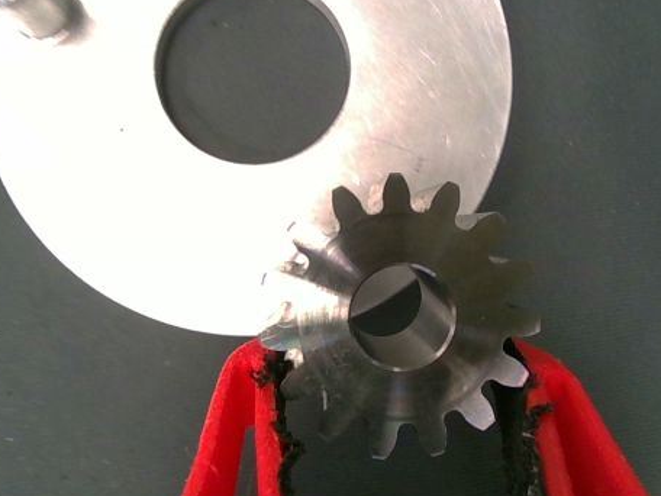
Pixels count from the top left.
Q1. How far is the point at [265, 477] from the point at [342, 489] in inches? Digits only.
A1. 3.4

Q2. Report the point-to-point distance between the point at [592, 260] and the point at [560, 451]. Give it in inches. Digits only.
A2. 3.9

Q3. Give me the direct distance from the point at [484, 327] to the round silver plate @ [81, 157]. Give it in inches. Digits only.
A3. 4.1

